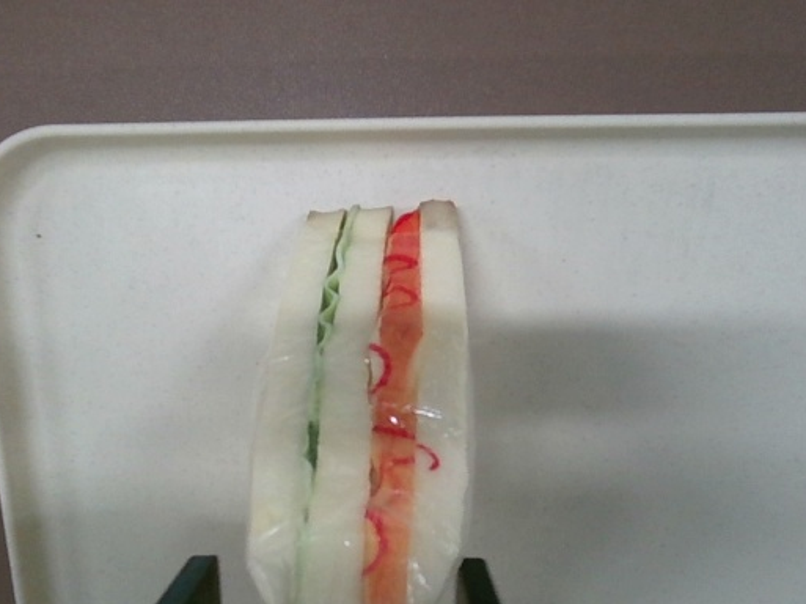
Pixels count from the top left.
To point straight at the tray at 665,315, the robot's hand shifts in its camera picture up.
The depth at the tray at 665,315 is 19.6 cm.
The tray at 665,315 is positioned to the gripper's right.
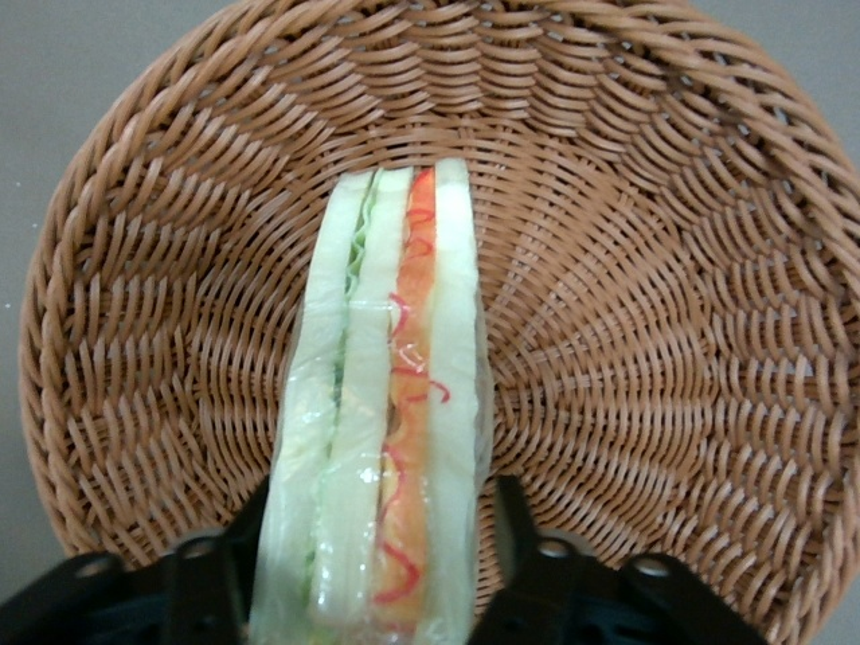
To point straight at the wicker at 647,336, the robot's hand shifts in its camera picture up.
The depth at the wrapped sandwich at 389,432 is 12.4 cm.
The wicker at 647,336 is positioned to the gripper's right.
